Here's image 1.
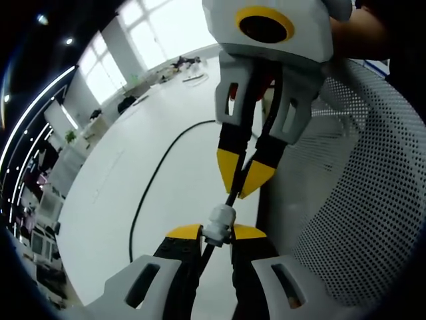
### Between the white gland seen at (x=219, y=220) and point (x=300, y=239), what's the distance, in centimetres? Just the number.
17.1

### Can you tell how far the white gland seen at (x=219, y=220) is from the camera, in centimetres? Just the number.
9.7

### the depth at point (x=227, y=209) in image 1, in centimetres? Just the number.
10.2

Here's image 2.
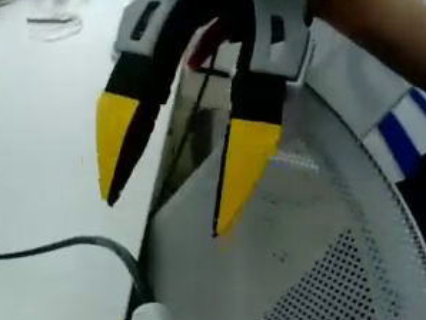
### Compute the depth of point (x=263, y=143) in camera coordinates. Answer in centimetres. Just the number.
11.7

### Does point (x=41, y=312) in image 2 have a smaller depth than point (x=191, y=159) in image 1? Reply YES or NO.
YES

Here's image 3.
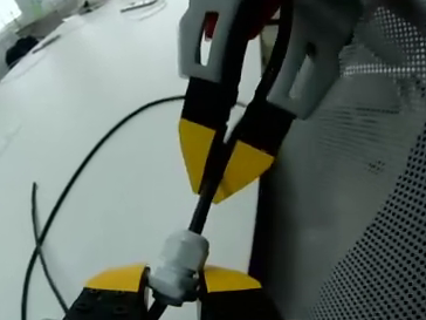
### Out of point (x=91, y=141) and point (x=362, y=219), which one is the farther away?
point (x=91, y=141)

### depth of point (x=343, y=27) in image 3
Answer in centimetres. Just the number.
8.2

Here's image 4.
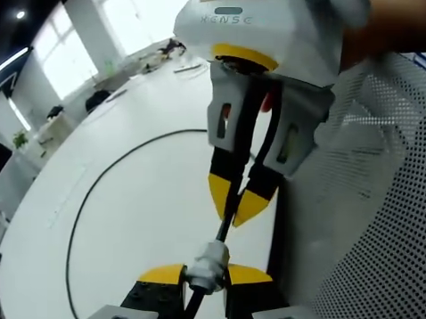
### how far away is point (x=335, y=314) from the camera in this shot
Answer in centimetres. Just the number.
12.4

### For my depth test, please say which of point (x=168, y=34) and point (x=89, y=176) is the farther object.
point (x=168, y=34)

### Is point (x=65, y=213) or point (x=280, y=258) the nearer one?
point (x=280, y=258)

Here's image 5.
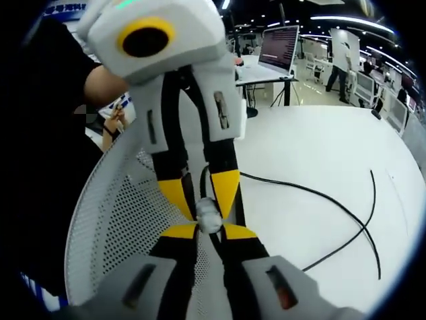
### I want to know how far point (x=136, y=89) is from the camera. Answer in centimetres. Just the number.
8.9

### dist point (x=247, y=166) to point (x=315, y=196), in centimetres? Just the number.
18.8

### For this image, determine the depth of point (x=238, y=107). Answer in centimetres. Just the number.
8.9

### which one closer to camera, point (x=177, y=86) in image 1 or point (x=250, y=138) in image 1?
point (x=250, y=138) in image 1

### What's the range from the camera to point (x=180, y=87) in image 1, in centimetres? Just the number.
84.1

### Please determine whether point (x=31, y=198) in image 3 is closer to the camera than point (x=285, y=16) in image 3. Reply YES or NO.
NO

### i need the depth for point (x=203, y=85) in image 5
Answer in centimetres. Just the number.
8.8

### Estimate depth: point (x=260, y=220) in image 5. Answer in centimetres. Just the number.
25.3

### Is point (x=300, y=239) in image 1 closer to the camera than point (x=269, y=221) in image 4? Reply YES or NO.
YES

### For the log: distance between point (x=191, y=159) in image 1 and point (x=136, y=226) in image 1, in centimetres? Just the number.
22.0

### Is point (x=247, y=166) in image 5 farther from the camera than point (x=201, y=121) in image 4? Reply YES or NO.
NO

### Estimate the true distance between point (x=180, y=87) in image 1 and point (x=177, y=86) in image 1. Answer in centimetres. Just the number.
6.0

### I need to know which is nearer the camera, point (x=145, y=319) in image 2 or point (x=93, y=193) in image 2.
point (x=145, y=319) in image 2

